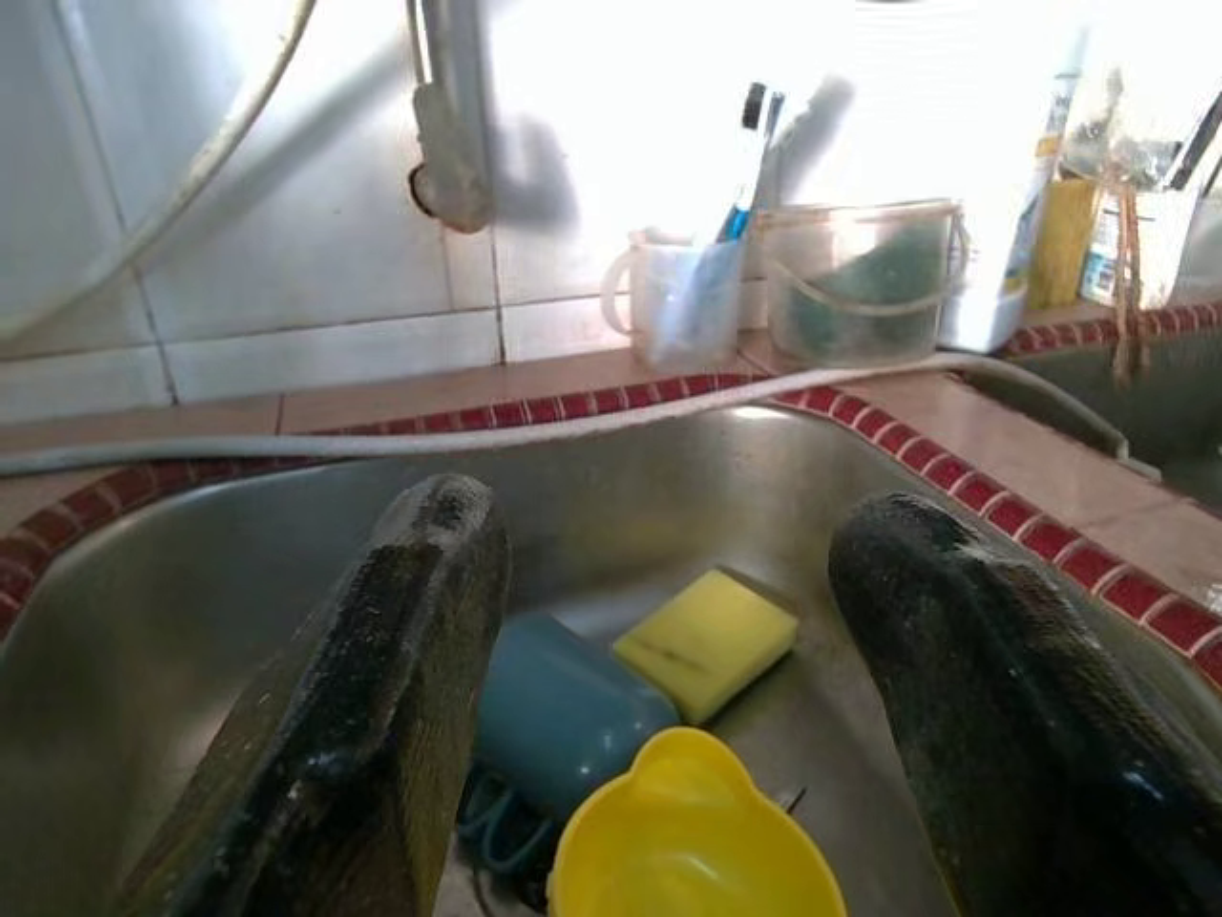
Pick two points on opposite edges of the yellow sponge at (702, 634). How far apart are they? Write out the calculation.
Actual size ≈ 6.8 cm
Opposite edges: (672, 598), (745, 684)
Apparent size = √((745 − 672)² + (684 − 598)²) = 113 px
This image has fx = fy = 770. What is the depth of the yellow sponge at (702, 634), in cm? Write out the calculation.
Depth = focal length × actual size ÷ apparent size = 770 × 6.8 ÷ 113 = 46.3 cm
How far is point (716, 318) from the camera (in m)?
0.457
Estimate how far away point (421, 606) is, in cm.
6.9
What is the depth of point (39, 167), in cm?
36.8
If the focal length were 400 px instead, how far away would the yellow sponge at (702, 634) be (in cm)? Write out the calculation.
Depth = focal length × actual size ÷ apparent size = 400 × 6.8 ÷ 113 = 24.1 cm
